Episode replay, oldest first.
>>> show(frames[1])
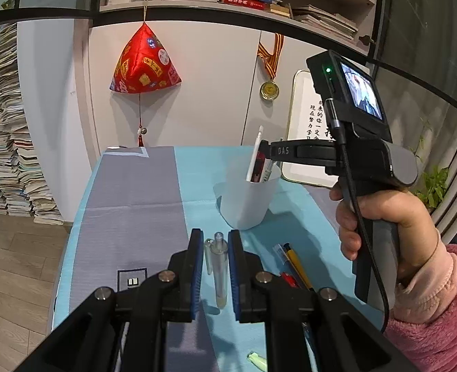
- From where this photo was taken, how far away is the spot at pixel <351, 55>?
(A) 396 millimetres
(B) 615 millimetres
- B
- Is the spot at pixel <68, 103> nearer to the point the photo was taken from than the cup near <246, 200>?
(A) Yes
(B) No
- B
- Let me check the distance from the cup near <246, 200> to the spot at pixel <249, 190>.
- 18 millimetres
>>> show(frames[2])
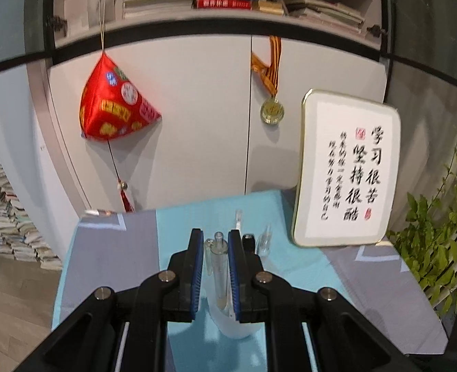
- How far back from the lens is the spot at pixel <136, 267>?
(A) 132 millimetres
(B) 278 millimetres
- B
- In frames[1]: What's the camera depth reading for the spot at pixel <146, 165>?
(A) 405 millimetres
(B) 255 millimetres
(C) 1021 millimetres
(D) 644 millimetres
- A
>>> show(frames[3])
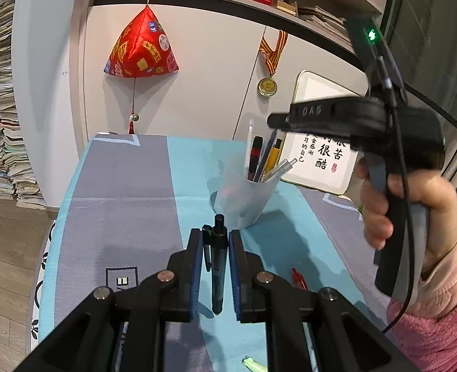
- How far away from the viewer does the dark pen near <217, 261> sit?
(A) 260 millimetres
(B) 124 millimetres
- B
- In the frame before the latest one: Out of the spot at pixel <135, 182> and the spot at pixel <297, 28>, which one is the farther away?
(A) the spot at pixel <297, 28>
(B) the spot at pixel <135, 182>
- B
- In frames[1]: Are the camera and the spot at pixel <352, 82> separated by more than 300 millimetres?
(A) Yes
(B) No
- B
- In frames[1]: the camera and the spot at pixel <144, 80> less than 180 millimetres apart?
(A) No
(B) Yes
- A
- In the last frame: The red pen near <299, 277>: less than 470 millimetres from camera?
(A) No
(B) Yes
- B
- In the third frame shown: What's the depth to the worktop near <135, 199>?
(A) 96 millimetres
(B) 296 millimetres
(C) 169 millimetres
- B
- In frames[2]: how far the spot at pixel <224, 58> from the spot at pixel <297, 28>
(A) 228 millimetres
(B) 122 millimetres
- A
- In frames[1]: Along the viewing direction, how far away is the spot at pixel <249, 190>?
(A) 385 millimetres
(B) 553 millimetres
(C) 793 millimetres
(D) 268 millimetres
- D
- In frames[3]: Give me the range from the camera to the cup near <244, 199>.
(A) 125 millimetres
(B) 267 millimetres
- B
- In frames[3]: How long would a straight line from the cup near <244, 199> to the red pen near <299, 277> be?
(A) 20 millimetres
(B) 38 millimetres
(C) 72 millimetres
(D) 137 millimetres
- D
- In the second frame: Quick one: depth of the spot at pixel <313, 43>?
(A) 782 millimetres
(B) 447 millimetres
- B
